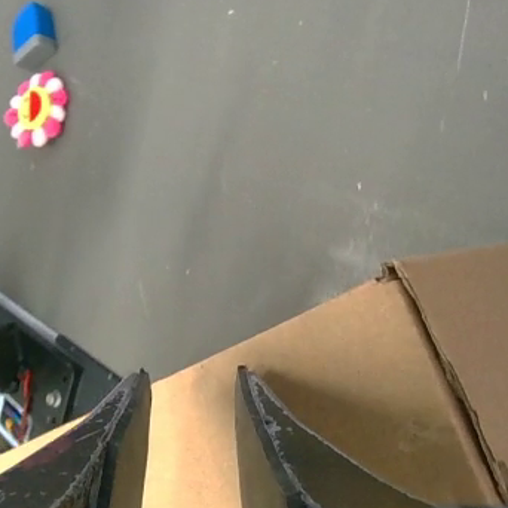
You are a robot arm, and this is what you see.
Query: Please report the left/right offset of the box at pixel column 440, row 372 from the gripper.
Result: right 5.4 cm
